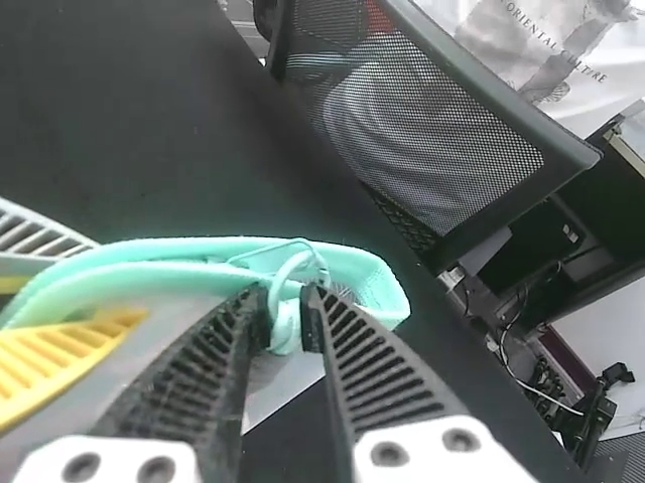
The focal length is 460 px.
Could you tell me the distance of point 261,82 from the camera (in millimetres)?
575

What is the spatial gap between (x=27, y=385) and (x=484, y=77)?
46.4 centimetres

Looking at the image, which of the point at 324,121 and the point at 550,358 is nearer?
the point at 324,121

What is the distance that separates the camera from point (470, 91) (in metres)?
0.464

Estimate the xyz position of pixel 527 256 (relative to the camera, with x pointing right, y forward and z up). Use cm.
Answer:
(59.4, 128.6, -5.9)

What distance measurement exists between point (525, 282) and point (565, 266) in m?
0.125

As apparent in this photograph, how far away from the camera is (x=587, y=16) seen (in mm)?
519

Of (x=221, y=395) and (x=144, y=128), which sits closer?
(x=221, y=395)

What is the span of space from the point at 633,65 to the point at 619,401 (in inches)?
41.18

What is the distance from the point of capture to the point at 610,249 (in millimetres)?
1169

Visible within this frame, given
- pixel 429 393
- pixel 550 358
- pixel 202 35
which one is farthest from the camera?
pixel 550 358

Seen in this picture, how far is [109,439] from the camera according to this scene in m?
0.075

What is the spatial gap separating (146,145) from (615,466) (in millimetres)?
1163

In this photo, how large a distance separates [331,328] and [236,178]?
0.362m

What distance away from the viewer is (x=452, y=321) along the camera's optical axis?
482 mm

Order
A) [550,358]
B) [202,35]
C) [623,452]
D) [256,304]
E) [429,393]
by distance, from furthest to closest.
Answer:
[550,358], [623,452], [202,35], [256,304], [429,393]

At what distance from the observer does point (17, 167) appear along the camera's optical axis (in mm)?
351

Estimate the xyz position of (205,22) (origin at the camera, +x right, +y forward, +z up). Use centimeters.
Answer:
(-14.1, 59.2, 27.3)

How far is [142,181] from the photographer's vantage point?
0.399m

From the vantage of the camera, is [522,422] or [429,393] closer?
[429,393]

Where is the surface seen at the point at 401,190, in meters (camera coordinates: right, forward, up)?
(0.121, 0.638, 0.062)

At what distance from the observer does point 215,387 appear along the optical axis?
92mm

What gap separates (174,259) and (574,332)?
1488 mm
